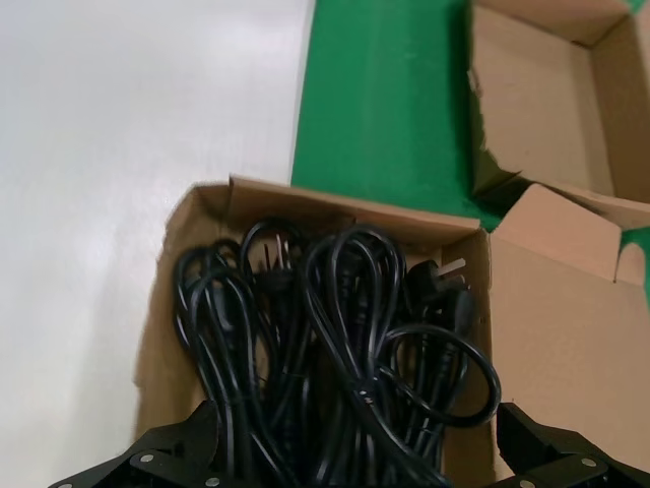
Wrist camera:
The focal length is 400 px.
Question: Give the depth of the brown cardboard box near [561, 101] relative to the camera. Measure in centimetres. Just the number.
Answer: 43.4

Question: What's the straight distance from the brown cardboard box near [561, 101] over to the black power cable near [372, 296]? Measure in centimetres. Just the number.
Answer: 36.0

